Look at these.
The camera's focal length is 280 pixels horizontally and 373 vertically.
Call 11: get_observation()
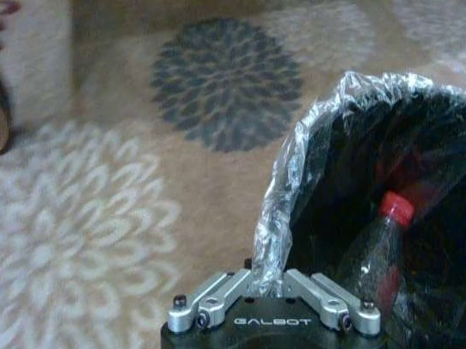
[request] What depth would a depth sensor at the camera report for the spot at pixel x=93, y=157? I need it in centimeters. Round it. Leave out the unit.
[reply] 55
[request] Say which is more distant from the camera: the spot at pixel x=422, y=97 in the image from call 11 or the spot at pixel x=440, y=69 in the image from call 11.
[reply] spot at pixel x=440, y=69 in the image from call 11
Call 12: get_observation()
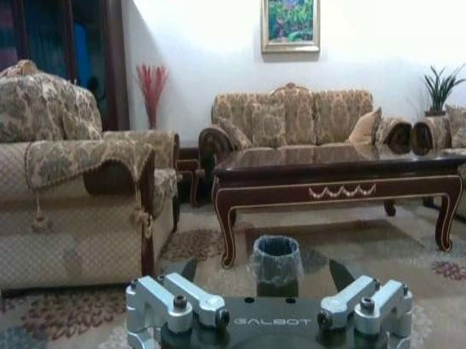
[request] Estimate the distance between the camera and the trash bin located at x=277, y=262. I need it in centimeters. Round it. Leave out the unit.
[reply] 125
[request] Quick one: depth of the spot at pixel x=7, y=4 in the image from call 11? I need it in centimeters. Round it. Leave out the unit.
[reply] 74
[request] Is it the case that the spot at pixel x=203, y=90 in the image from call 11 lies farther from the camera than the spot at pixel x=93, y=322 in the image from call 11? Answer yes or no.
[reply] yes
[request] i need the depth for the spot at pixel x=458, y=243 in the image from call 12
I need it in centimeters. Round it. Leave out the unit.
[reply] 185
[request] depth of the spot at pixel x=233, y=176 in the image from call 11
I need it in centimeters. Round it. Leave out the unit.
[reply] 55
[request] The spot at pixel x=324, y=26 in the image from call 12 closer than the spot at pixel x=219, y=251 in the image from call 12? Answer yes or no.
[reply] no
